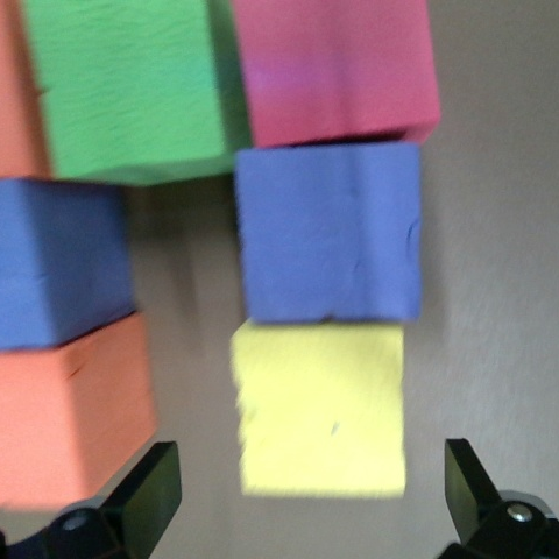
1. The sky blue block located at <49, 268> — how far ahead of the fingertips along the approach axis in cm?
1.1 centimeters
2. How far off is the cube located at <338, 70> from the hand's fingertips in cm?
12.8 centimeters
3. Gripper tips nearest to the yellow block located at <320, 384> or the green block located at <139, 76>?
The yellow block
4. In order to align with the sky blue block located at <49, 268>, should the arm translate left or right?
Left
